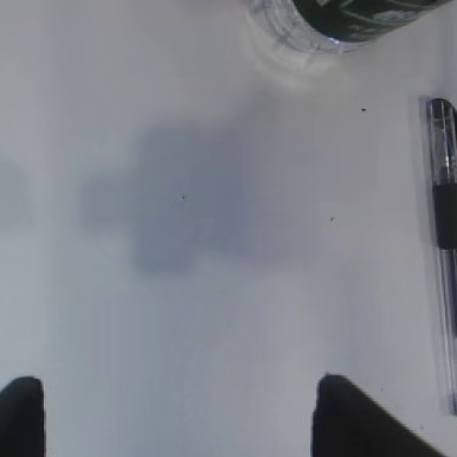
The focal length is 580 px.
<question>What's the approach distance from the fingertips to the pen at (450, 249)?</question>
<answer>I'd say 15.8 centimetres.</answer>
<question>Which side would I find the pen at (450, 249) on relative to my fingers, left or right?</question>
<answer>Right for the pen at (450, 249).</answer>
